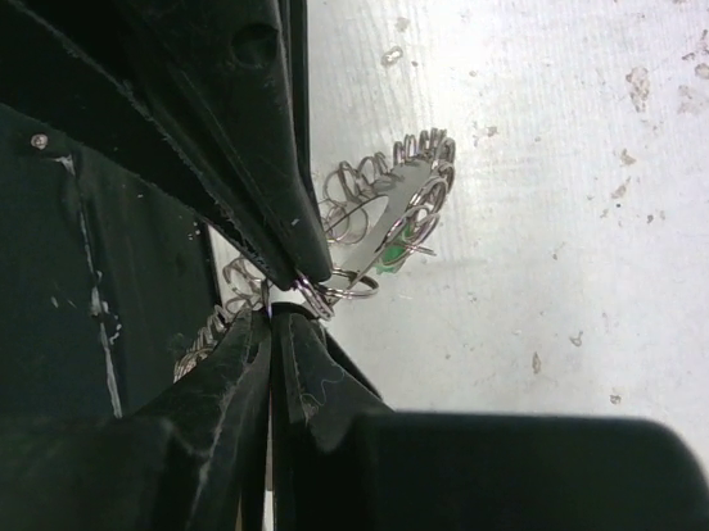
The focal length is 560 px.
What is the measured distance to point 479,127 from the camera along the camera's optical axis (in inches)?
11.45

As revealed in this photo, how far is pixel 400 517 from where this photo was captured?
0.105 ft

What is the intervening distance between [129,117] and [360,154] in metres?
0.20

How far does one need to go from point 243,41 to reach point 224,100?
0.01 metres

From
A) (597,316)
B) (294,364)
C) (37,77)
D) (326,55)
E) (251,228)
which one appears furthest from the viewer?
(597,316)

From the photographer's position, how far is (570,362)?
1.002 ft

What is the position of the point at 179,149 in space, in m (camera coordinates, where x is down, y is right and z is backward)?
(-0.022, -0.034, -0.103)

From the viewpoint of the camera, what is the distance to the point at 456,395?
304 millimetres

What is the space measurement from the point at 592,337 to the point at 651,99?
12.3 cm

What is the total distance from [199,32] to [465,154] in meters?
0.23

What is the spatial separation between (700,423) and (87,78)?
33.7cm

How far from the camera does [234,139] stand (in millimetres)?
104

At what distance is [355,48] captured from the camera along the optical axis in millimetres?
283

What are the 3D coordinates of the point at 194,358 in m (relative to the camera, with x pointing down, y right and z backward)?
(0.049, -0.085, -0.288)

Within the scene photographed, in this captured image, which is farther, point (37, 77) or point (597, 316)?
point (597, 316)

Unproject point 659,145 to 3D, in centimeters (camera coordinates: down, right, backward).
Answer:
(-6.0, 15.1, -29.7)

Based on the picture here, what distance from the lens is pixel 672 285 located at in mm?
305

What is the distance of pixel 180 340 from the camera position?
29.1 cm

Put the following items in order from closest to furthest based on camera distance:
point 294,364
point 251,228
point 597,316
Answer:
1. point 294,364
2. point 251,228
3. point 597,316

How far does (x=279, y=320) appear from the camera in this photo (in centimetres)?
13.0

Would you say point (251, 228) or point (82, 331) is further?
point (82, 331)

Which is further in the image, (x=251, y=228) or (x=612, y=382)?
(x=612, y=382)

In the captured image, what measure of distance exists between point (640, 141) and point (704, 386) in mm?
130
